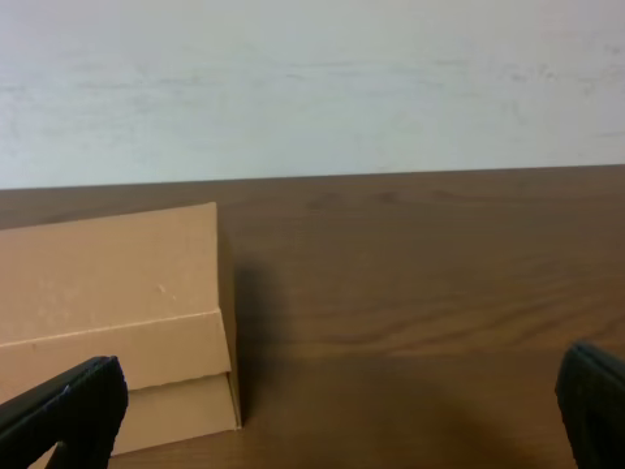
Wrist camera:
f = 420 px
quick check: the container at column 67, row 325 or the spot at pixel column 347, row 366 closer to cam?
The container at column 67, row 325 is the nearer one.
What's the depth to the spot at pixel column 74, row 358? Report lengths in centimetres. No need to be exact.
I'd estimate 21 centimetres.
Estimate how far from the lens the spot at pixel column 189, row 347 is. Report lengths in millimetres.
Approximately 221 millimetres.
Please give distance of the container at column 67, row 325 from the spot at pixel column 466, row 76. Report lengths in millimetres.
They're about 529 millimetres apart.
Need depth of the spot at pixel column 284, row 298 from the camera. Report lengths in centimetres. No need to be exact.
It's about 39 centimetres away.
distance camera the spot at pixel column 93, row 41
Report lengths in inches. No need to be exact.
The camera is 21 inches from the spot at pixel column 93, row 41.
